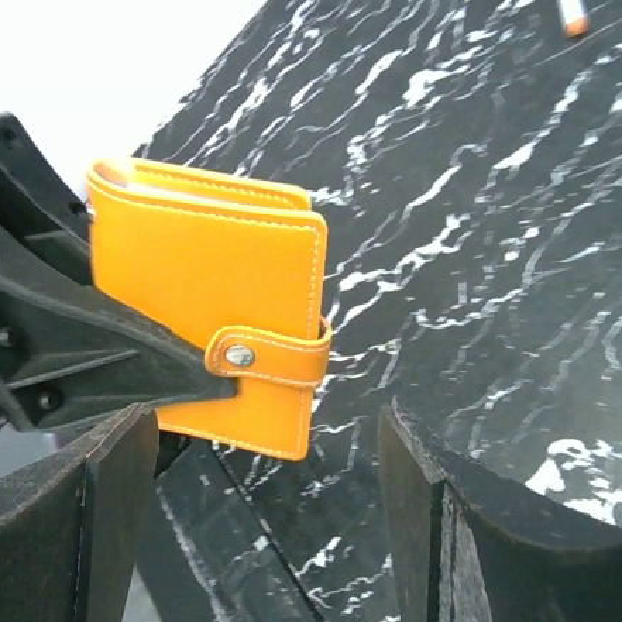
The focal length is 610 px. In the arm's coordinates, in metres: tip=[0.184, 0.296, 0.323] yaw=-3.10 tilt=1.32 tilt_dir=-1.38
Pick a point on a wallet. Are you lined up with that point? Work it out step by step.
Wallet: pixel (209, 240)
Spot straight below the gripper: (517, 532)
Error right in the image ≈ -0.020 m
Error up in the image ≈ 0.058 m
Image right, in the arm's axes = (cos(yaw), sin(yaw)) = (cos(-3.10), sin(-3.10)) = (-0.999, -0.042)
Image up, in the arm's axes = (-sin(yaw), cos(yaw)) = (0.042, -0.999)
Move = error right · image right + error up · image up = -0.020 · (-0.999, -0.042) + 0.058 · (0.042, -0.999) = (0.022, -0.057) m
New position = tip + move = (0.184, 0.296) + (0.022, -0.057) = (0.206, 0.239) m
Distance to move = √(0.022² + (-0.057)²) = 0.061 m
Lined up (within 0.02 m)? 0.061 ≥ 0.02, so no
